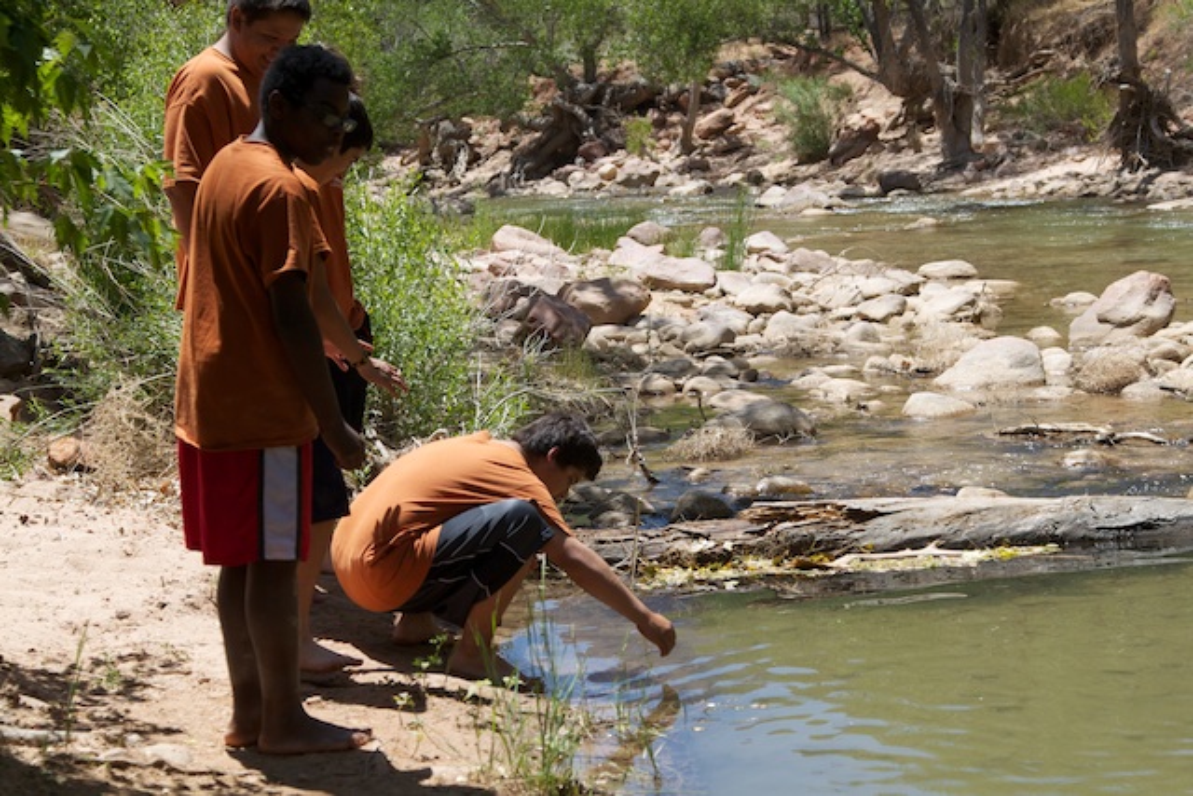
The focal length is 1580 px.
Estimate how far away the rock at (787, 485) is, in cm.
720.7
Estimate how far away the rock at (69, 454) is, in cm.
605.1
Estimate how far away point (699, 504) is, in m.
6.477
